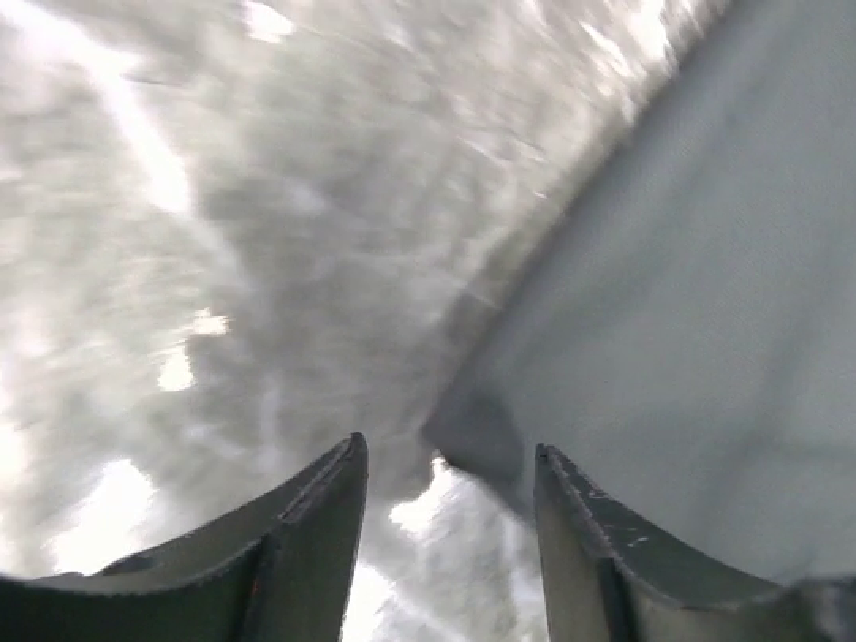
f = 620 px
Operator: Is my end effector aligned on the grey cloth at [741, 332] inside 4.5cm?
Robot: No
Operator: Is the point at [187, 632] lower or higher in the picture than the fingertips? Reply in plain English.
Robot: The point at [187, 632] is lower in the picture.
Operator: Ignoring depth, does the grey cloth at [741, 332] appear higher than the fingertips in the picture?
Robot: Yes.
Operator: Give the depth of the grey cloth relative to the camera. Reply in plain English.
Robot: That's 22.1cm.
